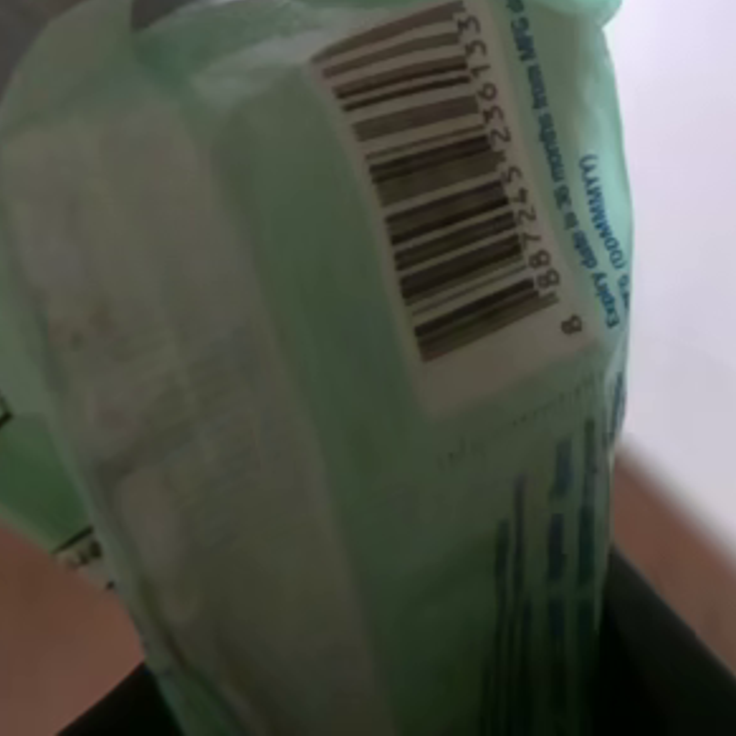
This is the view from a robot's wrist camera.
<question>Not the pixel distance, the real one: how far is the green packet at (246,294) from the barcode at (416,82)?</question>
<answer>Close to 23 mm.</answer>
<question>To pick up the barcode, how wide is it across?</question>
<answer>13 mm</answer>
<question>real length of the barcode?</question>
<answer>29 mm or so.</answer>
